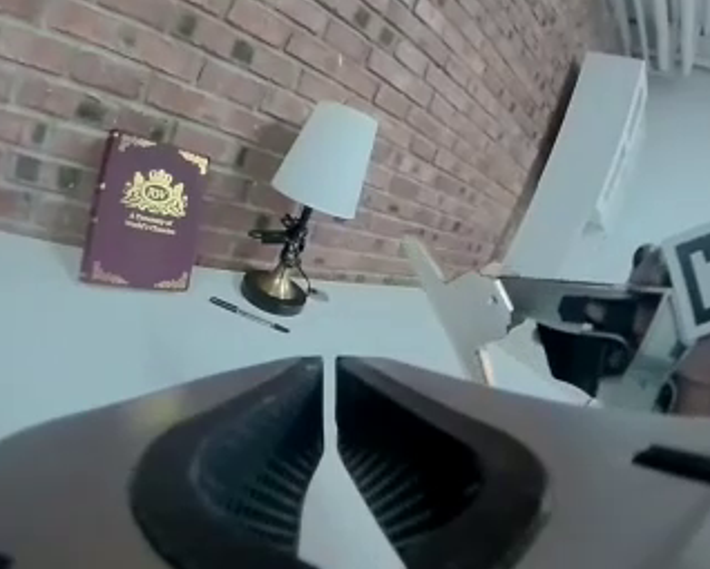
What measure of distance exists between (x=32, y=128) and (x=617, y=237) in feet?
8.309

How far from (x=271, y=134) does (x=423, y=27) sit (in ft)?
1.491

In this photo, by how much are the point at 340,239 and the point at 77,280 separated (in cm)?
57.7

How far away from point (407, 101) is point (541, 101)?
2.601 ft

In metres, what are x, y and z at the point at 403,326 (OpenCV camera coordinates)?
(0.111, 0.100, 0.807)

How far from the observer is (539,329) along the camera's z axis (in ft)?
0.908

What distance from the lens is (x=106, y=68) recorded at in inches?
13.23

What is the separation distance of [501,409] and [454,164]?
1003 millimetres

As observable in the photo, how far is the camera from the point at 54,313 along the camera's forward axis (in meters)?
0.335

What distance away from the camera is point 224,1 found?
14.63 inches

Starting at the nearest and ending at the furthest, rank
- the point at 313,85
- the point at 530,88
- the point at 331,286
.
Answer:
the point at 313,85, the point at 331,286, the point at 530,88

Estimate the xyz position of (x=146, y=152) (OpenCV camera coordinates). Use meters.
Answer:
(-0.306, -0.178, 0.407)

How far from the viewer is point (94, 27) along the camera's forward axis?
0.292 meters

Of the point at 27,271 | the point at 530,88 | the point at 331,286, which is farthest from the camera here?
the point at 530,88

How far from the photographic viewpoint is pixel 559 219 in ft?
4.108

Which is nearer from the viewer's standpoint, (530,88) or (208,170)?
(208,170)

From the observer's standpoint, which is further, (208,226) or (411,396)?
(208,226)

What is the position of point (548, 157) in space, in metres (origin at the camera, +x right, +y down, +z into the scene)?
(0.922, -0.545, 1.397)

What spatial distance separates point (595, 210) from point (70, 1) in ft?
5.466

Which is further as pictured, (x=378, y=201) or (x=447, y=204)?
(x=447, y=204)

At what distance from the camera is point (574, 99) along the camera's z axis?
1154 mm

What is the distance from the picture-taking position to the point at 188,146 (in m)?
0.485

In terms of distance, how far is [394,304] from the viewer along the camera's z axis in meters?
0.910
